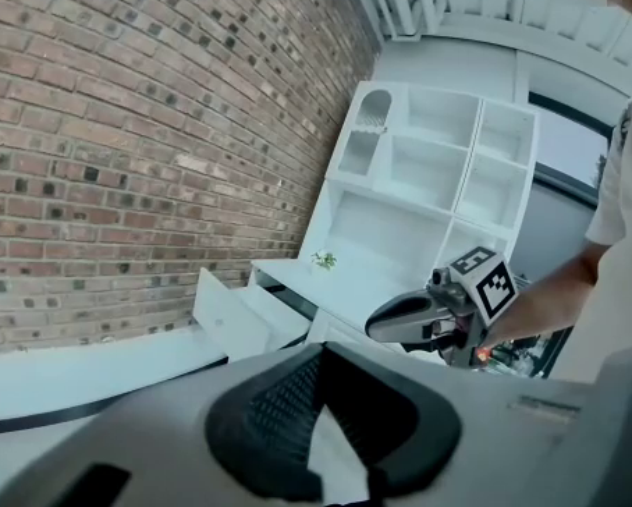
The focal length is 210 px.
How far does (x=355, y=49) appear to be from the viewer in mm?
1049

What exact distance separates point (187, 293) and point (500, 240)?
1420 mm

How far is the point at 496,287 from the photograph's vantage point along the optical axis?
7.85 inches

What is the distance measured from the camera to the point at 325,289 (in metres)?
0.931

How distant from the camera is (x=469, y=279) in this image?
207 millimetres

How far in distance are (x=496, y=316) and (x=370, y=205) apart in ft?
3.846

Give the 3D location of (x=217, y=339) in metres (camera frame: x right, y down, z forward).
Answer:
(-0.346, 0.306, 0.680)

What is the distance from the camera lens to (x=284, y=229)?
1.260 metres

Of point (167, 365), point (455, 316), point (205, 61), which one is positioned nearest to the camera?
point (455, 316)

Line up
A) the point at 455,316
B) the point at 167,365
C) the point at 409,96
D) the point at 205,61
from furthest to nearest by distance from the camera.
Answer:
the point at 409,96 → the point at 167,365 → the point at 205,61 → the point at 455,316

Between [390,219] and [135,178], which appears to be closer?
[135,178]

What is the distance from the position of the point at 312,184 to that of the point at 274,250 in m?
0.482

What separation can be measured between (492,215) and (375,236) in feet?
2.252

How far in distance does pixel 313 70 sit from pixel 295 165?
0.532m

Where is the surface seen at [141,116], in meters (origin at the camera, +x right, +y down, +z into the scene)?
(-0.530, -0.410, 0.452)

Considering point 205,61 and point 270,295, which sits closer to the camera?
point 205,61

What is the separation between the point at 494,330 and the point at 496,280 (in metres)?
0.084

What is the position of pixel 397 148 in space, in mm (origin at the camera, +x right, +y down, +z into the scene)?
(473, -607, 1092)

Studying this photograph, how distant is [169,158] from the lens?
1.920 ft

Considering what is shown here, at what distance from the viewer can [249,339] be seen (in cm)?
59.8

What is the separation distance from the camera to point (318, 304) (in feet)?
2.541

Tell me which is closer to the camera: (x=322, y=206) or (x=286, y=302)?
(x=286, y=302)

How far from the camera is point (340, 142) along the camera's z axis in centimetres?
110.4
